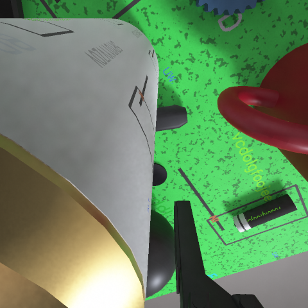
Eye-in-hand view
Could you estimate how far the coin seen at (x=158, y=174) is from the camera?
Looks like 175 mm.
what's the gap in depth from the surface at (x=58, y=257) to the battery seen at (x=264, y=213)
164 mm, approximately.
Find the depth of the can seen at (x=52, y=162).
I'd say 17 mm.
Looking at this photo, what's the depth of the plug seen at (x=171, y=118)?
137 mm from the camera.
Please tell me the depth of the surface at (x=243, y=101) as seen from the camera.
114 mm, roughly.
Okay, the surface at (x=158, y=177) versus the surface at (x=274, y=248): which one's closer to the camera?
The surface at (x=158, y=177) is in front.
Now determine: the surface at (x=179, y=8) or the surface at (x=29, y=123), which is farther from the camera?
It would be the surface at (x=179, y=8).
